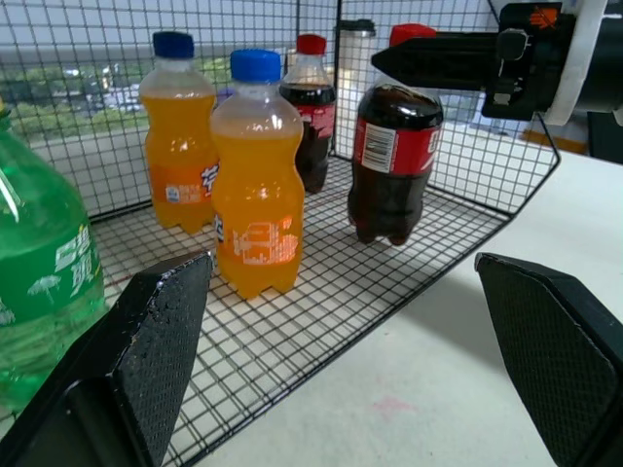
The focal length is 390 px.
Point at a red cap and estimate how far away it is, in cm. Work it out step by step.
Position in the image: (403, 33)
Opposite edges: (390, 36), (429, 27)
Span in pixels = √((429 − 390)² + (36 − 27)²) = 40 px
Physical span ≈ 2.4 cm
Distance = focal length × physical span / span in pixels = 390 × 2.4 / 40 = 23.4 cm
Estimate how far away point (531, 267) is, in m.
0.085
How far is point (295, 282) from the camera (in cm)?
29.8
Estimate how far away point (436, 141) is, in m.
0.281
